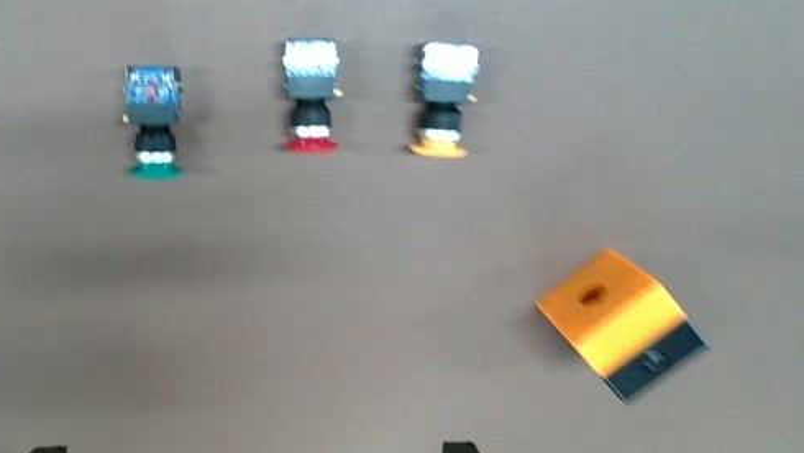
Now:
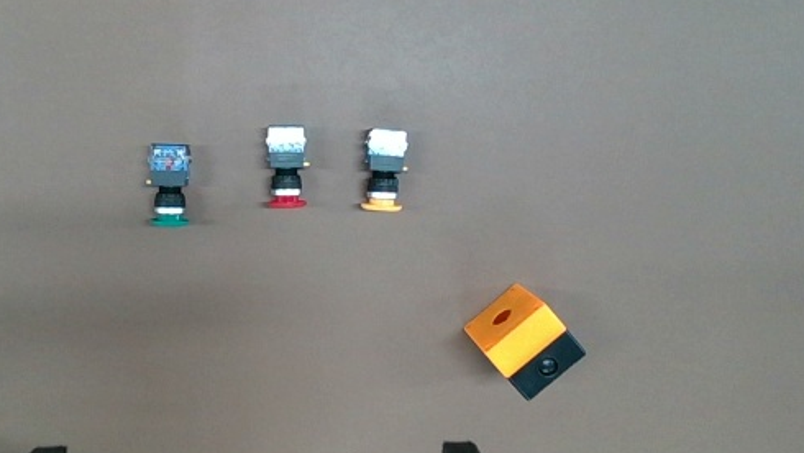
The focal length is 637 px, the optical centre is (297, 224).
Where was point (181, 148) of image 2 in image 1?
[167, 72]
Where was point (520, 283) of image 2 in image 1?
[615, 248]
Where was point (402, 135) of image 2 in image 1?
[471, 52]
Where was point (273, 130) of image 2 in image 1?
[292, 46]
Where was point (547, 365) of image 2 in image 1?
[655, 361]
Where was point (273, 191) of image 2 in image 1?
[293, 129]
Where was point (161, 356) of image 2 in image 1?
[153, 340]
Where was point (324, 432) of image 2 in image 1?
[356, 428]
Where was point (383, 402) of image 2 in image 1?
[430, 394]
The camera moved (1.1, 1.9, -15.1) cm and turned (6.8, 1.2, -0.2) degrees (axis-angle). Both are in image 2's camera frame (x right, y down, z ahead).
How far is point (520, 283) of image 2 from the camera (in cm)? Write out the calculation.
Match in image 1: (615, 248)
Lens distortion: small
With the camera's turn undone = (615, 248) rotated by (-6.8, -1.2, 0.2) degrees = (602, 325)
Parallax in x = 602 − 520 = 82 px
Pixels from centre = 602 − 297 = 305 px
Depth = (focal length × move right − pixels from centre × move ahead) / parallax = (637 × 1.1 − 305 × (-15.1)) / 82 = (700.7 − (-4605.5)) / 82 = 5306.2 / 82 = 64.7 cm
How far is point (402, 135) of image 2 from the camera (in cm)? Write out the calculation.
Match in image 1: (471, 52)
Lens distortion: small
With the camera's turn undone = (471, 52) rotated by (-6.8, -1.2, 0.2) degrees = (453, 132)
Parallax in x = 453 − 402 = 51 px
Pixels from centre = 453 − 297 = 156 px
Depth = (focal length × move right − pixels from centre × move ahead) / parallax = (637 × 1.1 − 156 × (-15.1)) / 51 = (700.7 − (-2355.6)) / 51 = 3056.3 / 51 = 59.9 cm
